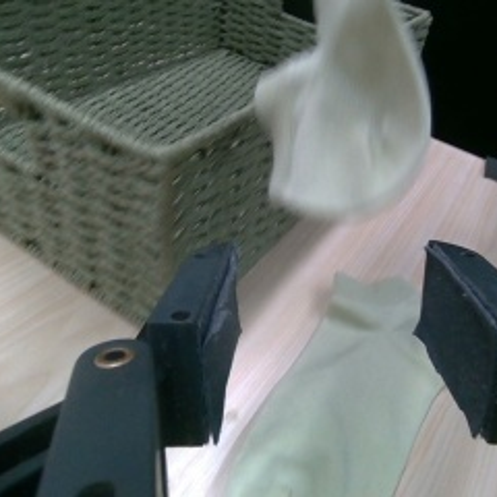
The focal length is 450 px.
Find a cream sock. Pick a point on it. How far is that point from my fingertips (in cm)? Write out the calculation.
Where the fingertips would meet: pixel (326, 278), depth ≈ 11.4 cm
Cream sock: pixel (326, 448), depth ≈ 22.0 cm
Ahead = object depth − fingertip depth = 22.0 − 11.4 = 10.6 cm
Right of the fingertips ≈ 0.9 cm
Down from the fingertips ≈ 9.1 cm
Distance = √(ahead² + right² + down²) = √(10.6² + 0.9² + 9.1²) = 14.0 cm
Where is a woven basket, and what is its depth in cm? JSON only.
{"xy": [63, 108], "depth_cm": 18.6}
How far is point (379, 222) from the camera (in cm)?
36.4
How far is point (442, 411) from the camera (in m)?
0.247
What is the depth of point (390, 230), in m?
0.359
